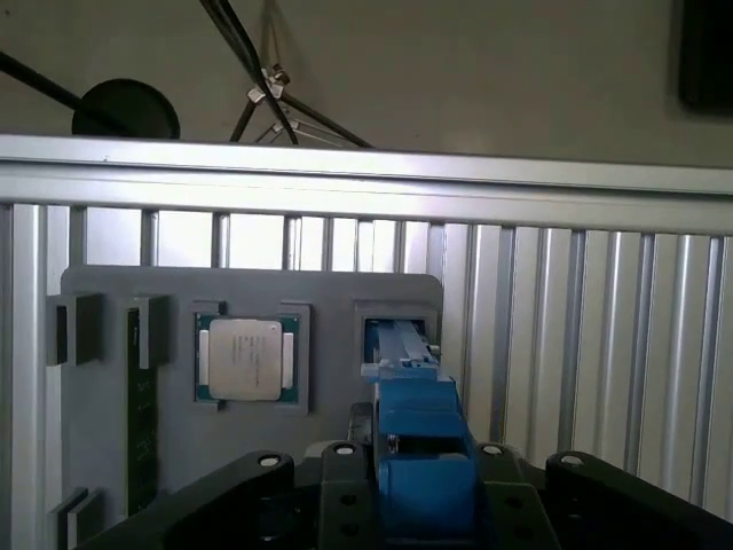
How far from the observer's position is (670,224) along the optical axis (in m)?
0.264

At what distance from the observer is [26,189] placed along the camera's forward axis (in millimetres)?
247

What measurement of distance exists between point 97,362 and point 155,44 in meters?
1.046

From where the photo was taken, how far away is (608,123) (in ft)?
3.545

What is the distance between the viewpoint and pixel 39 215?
0.249 meters

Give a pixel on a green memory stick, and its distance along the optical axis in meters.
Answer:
[141,401], 0.237 meters

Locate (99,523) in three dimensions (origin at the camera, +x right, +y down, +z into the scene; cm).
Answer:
(-14.1, 12.8, 23.8)

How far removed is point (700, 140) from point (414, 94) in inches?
27.64

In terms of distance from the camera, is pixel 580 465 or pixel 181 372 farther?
pixel 181 372

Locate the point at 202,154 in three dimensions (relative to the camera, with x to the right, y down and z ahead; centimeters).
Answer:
(-9.2, -7.1, 25.3)

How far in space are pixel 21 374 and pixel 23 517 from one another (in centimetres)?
7.8

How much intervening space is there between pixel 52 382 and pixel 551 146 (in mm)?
1099

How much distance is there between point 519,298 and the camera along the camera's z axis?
0.854 ft

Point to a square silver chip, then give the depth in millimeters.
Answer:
(244, 358), 236 millimeters

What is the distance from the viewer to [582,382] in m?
0.261

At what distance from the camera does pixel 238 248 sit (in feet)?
0.833

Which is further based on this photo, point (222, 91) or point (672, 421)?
point (222, 91)

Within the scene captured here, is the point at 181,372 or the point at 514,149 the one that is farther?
the point at 514,149

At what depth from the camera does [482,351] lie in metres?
0.258
